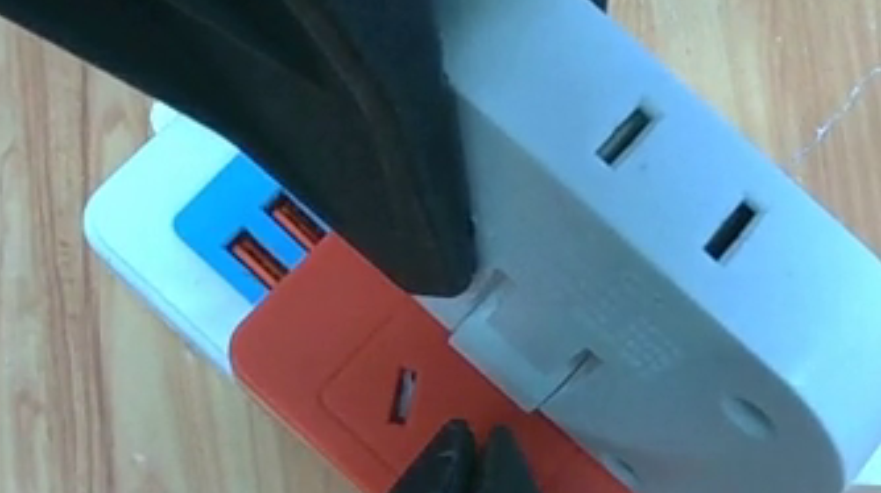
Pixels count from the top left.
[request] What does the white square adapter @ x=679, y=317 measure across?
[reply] 4.7 cm.
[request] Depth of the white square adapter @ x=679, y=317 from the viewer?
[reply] 10.2 cm.
